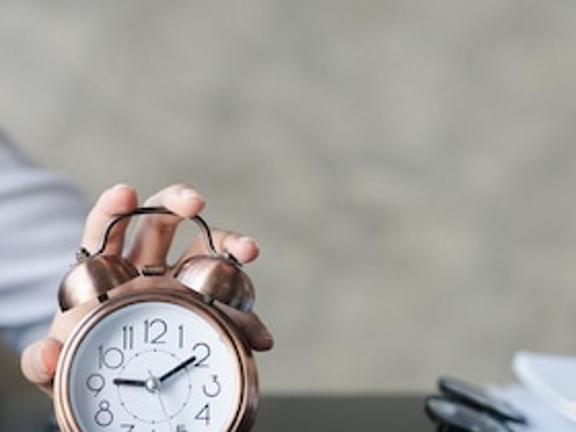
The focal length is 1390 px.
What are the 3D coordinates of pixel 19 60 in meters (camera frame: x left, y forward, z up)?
(0.42, 2.19, 0.24)

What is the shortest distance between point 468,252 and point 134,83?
0.60 m

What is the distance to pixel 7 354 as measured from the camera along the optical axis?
2.02 metres

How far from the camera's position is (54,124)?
2.19 metres

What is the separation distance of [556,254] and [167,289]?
4.88 ft

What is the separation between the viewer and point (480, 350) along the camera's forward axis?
2.28 metres

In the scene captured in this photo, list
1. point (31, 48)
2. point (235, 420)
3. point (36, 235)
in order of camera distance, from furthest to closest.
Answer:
point (31, 48)
point (36, 235)
point (235, 420)

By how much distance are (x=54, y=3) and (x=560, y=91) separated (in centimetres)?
83

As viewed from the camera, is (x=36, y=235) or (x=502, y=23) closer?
(x=36, y=235)

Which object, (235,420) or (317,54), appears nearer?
(235,420)

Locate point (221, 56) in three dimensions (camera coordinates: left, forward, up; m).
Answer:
(0.11, 2.22, 0.25)

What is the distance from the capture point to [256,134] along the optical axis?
223 cm

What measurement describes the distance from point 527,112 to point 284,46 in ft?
1.36

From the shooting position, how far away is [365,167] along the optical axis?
2.25 metres

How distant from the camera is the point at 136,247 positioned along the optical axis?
116 centimetres

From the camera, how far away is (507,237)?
227cm

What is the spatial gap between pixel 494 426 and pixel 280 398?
38cm

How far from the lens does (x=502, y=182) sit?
2266 mm

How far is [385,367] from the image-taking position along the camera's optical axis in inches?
89.3

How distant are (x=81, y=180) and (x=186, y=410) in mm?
1348

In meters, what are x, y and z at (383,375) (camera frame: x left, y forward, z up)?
(-0.16, 2.27, -0.26)

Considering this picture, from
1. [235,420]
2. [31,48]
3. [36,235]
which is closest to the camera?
[235,420]

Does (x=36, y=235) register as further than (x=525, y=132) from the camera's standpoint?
No
